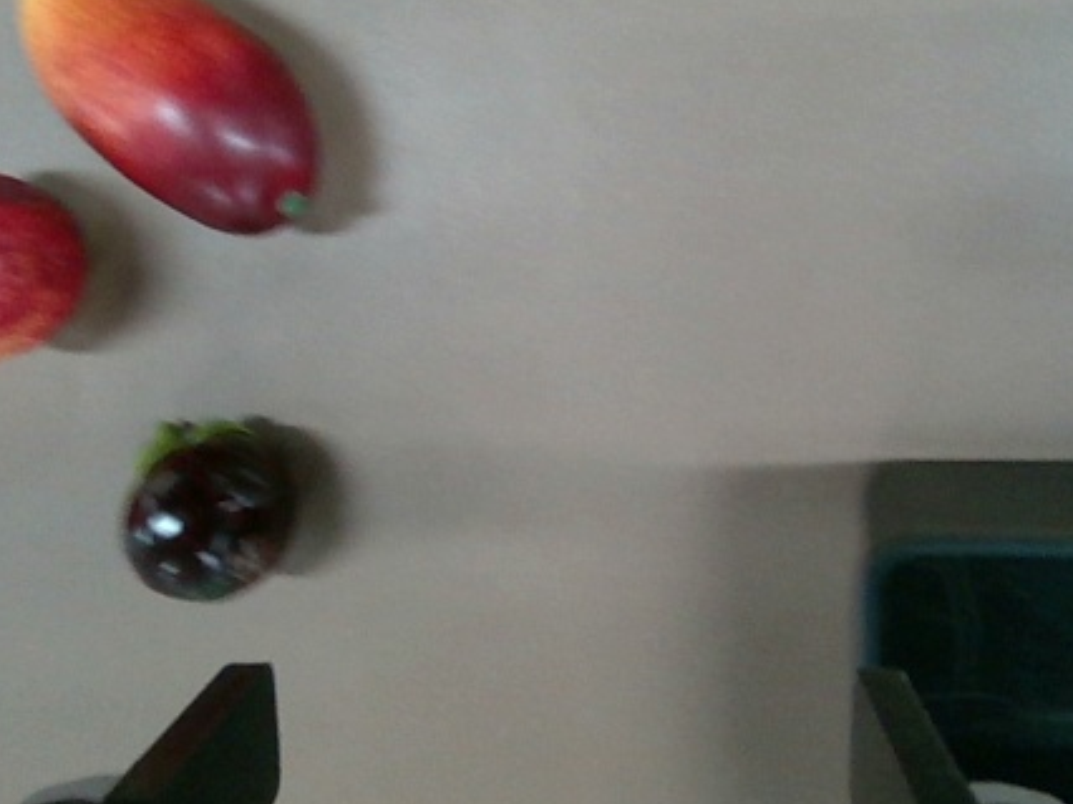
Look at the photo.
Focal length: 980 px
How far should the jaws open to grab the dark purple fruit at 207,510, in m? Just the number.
0.058
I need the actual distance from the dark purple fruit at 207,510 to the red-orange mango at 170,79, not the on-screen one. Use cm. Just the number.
14.5
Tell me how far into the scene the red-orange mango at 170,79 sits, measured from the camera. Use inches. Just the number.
12.0
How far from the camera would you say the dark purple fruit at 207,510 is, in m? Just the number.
0.339
